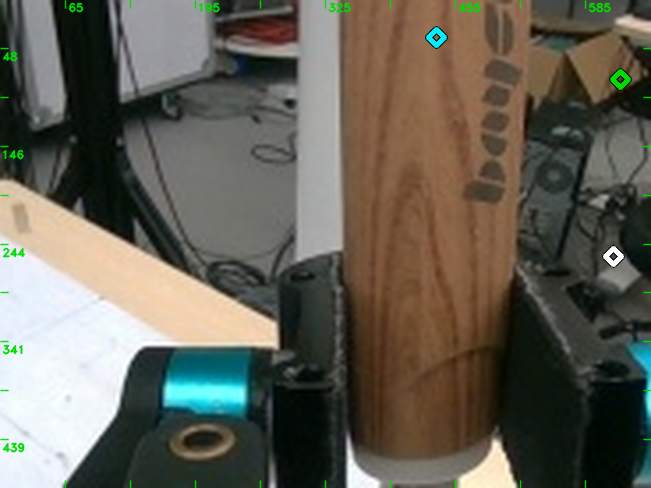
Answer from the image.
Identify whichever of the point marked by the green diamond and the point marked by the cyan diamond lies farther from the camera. point marked by the green diamond
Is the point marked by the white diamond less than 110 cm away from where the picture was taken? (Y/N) N
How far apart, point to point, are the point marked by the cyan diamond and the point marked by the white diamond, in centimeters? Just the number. 200.8
